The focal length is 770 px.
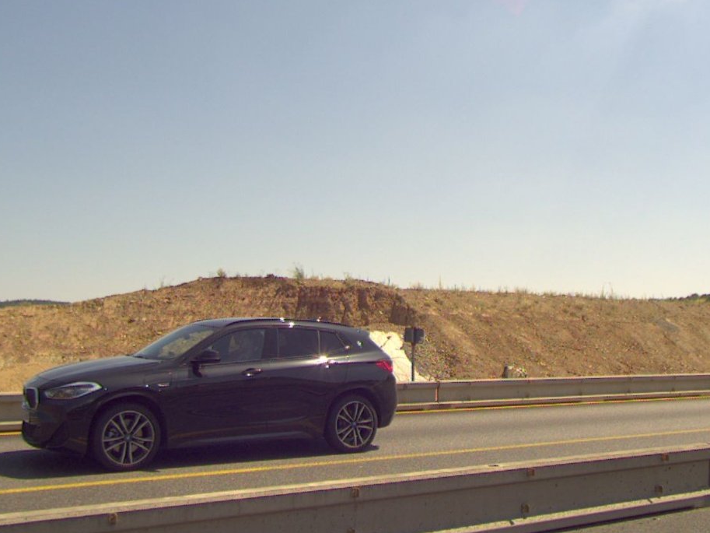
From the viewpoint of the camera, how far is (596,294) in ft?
202

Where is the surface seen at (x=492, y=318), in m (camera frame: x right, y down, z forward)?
(9.23, 3.38, 51.39)

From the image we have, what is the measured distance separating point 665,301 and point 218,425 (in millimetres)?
63770

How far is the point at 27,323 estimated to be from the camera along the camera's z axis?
160ft

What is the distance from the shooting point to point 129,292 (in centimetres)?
5210

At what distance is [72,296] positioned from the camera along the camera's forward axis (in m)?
51.8

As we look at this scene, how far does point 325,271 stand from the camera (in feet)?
184

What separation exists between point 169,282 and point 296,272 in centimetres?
903

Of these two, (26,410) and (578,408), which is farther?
(578,408)

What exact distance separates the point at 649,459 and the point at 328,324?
40.7 metres

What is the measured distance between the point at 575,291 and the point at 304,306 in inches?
927

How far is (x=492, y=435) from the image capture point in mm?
9941

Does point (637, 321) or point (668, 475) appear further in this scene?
point (637, 321)

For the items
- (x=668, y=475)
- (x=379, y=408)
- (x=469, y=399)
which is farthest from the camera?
(x=469, y=399)

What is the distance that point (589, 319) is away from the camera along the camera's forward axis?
56.4m

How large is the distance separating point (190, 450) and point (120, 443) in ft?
3.75

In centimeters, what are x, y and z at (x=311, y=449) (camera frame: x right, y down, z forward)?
(-51, 205, 880)

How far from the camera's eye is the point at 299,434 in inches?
372

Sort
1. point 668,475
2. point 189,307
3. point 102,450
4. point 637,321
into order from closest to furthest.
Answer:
point 668,475, point 102,450, point 189,307, point 637,321

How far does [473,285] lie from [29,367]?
30.2 meters

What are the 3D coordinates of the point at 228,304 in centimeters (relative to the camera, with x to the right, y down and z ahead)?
(-845, 243, 5074)

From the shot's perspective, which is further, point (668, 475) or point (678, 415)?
point (678, 415)

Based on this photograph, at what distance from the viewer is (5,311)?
49.4 meters
